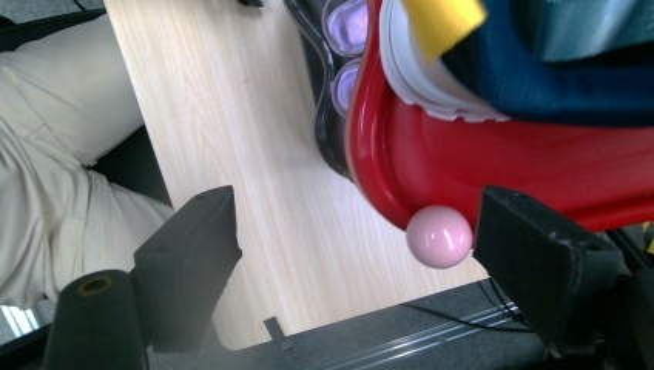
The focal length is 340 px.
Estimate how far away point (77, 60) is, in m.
0.51
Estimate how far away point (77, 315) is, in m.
0.06
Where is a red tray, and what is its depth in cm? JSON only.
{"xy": [426, 161], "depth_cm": 19.0}
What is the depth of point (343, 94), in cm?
36.0
